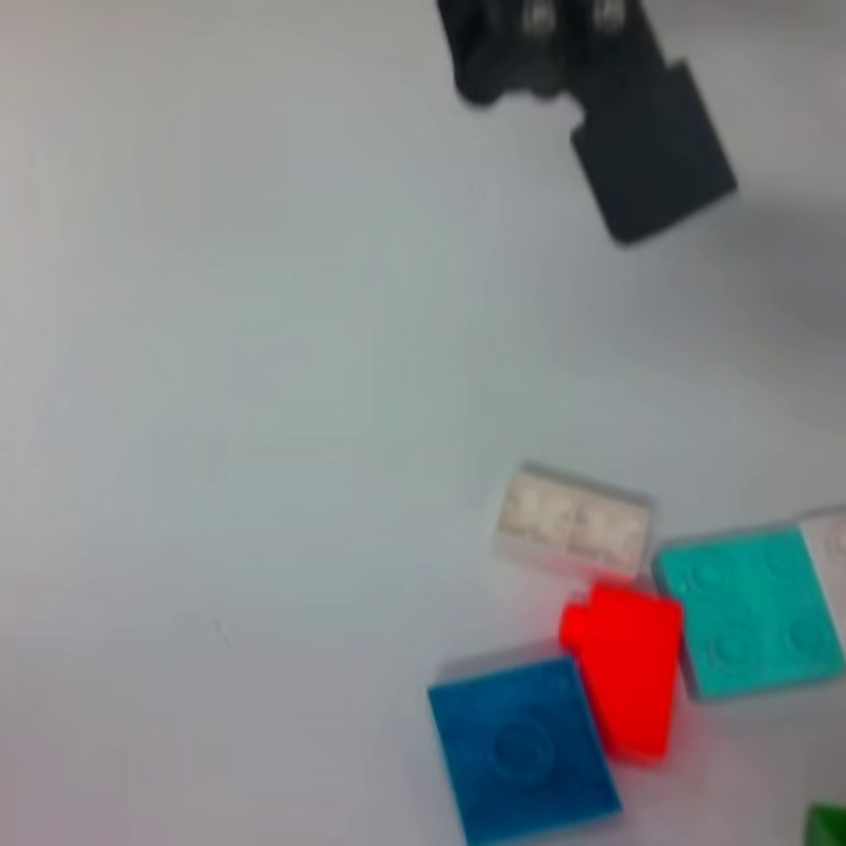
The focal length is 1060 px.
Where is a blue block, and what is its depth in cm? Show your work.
Position in the image: (526, 762)
Opposite edges: (448, 770), (594, 731)
Size in pixels = √((594 - 448)² + (770 - 731)²) = 151 px
Real size ≈ 3.1 cm
Distance = focal length · real size / size in pixels = 1060 · 3.1 / 151 = 21.8 cm
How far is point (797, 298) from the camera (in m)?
0.260
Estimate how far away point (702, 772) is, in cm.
22.0
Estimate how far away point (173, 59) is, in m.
0.296
